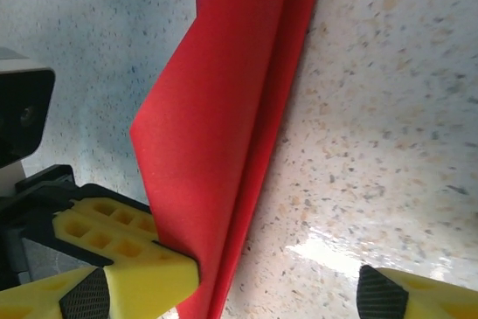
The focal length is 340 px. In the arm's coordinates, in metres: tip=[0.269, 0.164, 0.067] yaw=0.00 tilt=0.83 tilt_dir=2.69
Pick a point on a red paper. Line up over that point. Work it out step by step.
Red paper: at (206, 123)
Going straight down, the gripper lands at: (338, 231)
Offset right in the picture ≈ -0.033 m
Offset up in the picture ≈ 0.042 m
Picture right, in the arm's axes = (cos(yaw), sin(yaw)) = (cos(0.00), sin(0.00)) = (1.000, 0.000)
Picture up, in the arm's axes = (-sin(yaw), cos(yaw)) = (0.000, 1.000)
Move = offset right × picture right + offset up × picture up = -0.033 × (1.000, 0.000) + 0.042 × (0.000, 1.000) = (-0.033, 0.042) m
New position = tip + move = (0.269, 0.164) + (-0.033, 0.042) = (0.236, 0.206) m
Length of the move = √((-0.033)² + 0.042²) = 0.053 m
Lined up before moving (within 0.02 m)? 0.053 ≥ 0.02, so no
